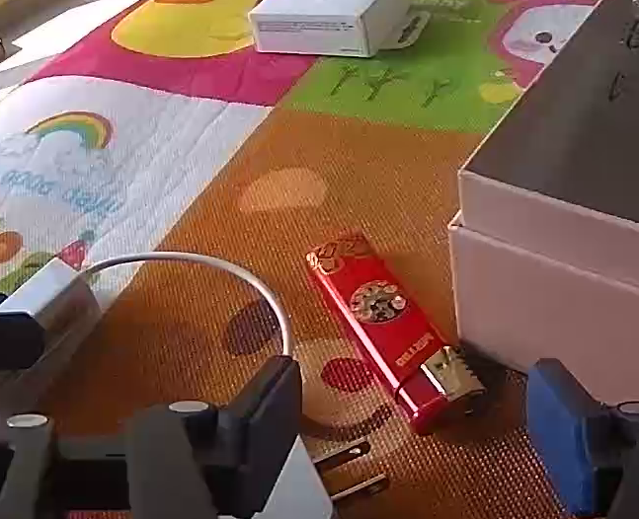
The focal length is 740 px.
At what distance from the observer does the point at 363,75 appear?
0.35m

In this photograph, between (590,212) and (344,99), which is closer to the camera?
(590,212)

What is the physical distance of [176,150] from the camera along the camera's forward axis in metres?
0.33

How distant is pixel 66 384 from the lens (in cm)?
24.3

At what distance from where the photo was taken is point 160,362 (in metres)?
0.24

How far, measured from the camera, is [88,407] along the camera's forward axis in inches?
9.27

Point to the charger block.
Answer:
(277, 506)

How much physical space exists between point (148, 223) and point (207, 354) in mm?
80

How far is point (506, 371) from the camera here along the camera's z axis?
8.45 inches

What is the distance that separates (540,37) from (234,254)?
0.20 meters

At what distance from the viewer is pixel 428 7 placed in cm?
39.0

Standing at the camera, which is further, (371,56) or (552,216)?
(371,56)

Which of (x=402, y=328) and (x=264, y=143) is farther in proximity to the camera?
(x=264, y=143)

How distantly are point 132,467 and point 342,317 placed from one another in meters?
0.15

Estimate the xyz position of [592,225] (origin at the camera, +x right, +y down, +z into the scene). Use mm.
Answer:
(62, -7, 160)

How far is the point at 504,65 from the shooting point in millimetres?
334

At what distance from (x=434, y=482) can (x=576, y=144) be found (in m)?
0.12

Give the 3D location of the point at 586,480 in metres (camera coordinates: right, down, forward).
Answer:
(0.035, 0.031, 0.093)
